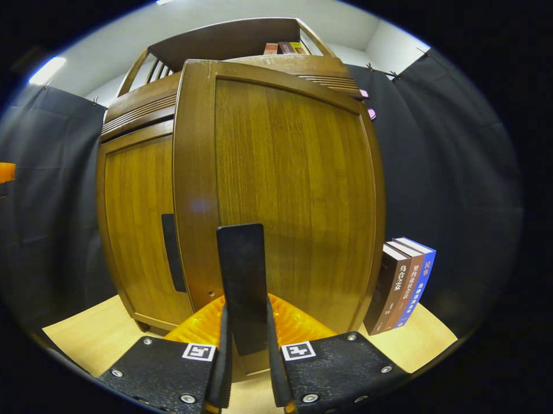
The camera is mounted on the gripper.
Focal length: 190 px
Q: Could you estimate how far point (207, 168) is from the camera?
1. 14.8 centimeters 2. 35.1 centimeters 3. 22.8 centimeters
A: 1
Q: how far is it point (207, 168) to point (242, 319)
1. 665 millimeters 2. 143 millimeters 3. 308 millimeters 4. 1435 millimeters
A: 2
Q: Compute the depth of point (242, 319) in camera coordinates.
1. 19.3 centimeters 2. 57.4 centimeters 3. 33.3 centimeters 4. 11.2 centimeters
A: 4
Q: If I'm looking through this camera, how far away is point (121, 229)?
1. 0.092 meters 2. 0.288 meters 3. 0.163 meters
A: 2
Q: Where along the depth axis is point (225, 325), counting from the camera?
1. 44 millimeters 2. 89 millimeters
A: 2
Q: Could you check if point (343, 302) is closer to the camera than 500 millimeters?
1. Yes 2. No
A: 1
